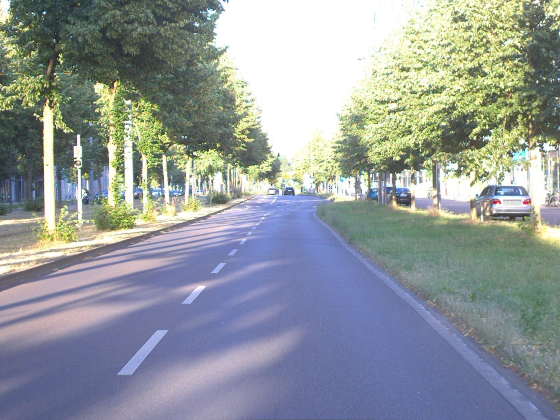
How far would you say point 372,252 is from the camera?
2789 cm

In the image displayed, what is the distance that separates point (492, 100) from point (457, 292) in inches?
591

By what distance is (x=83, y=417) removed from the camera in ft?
25.8

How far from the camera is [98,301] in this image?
1570 cm

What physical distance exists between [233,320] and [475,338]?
2.95 meters

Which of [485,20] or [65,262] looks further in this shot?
[485,20]

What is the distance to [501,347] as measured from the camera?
35.0 ft

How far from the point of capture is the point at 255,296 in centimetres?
1650

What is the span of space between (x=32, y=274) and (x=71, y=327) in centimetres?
711

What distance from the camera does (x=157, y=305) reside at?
50.1ft

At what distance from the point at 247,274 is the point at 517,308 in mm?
8382

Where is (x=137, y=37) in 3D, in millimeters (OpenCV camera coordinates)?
(-3168, -3808, 26747)

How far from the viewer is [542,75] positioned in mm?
28562

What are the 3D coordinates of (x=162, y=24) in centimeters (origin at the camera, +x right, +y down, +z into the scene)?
(-262, -411, 2674)

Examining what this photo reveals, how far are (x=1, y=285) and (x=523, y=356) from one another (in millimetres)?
9810

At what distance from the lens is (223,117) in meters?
61.0

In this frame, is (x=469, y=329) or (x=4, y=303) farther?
(x=4, y=303)

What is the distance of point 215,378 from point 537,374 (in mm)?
2491

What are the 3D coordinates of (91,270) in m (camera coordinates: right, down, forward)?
(-3.42, 1.08, 21.83)

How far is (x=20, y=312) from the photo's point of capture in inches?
574

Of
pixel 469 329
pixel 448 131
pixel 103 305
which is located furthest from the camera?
pixel 448 131

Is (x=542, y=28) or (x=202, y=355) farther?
(x=542, y=28)

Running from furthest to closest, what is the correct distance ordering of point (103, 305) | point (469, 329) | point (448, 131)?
point (448, 131) > point (103, 305) > point (469, 329)
